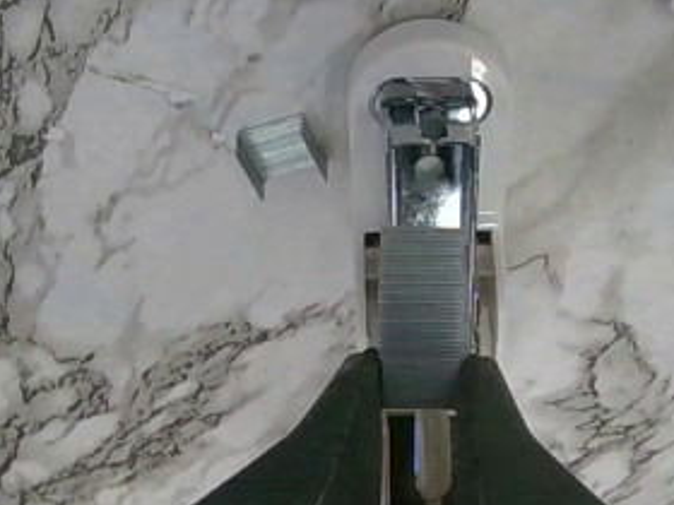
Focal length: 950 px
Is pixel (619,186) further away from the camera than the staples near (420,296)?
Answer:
Yes.
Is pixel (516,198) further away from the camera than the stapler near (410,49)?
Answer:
Yes.
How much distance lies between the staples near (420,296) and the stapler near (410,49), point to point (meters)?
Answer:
Estimated: 0.039 m.
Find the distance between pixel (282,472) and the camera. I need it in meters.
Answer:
Approximately 0.098 m.
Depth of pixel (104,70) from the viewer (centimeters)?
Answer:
Roughly 16.2 cm.
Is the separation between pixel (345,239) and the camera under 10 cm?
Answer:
No.
